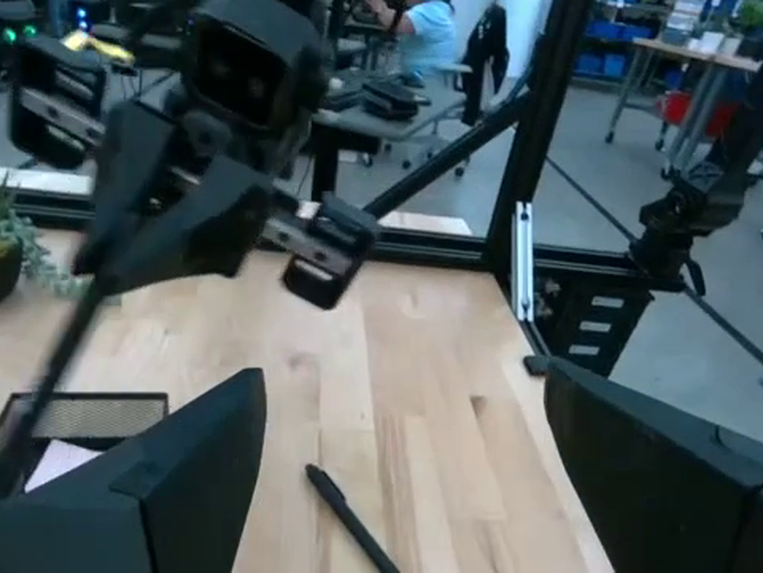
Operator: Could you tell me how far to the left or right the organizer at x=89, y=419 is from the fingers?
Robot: Something like 19.6 cm to the left.
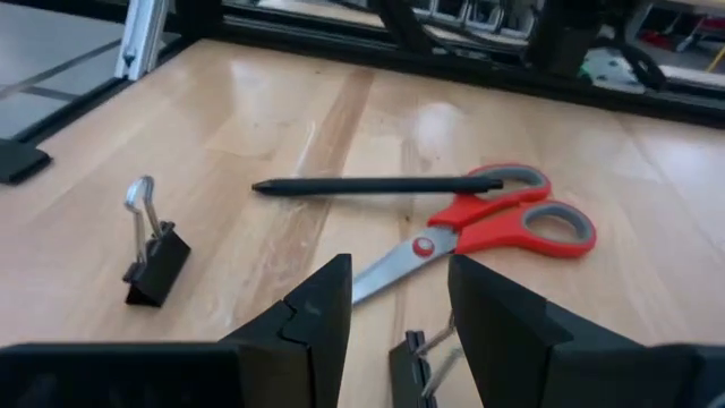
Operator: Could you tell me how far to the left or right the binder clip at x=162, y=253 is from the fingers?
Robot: Something like 9.7 cm to the left.
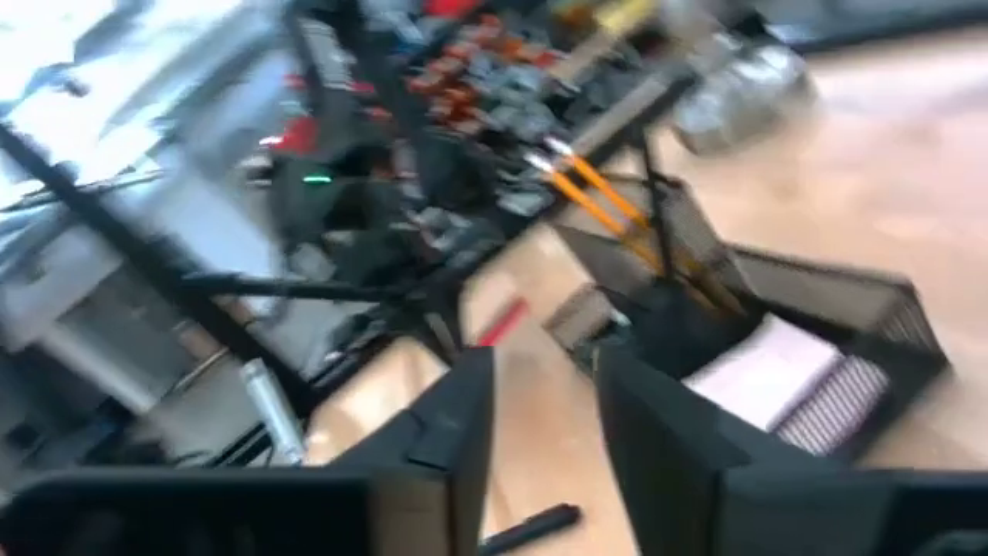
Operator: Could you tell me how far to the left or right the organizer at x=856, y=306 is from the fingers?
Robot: Something like 15.1 cm to the right.
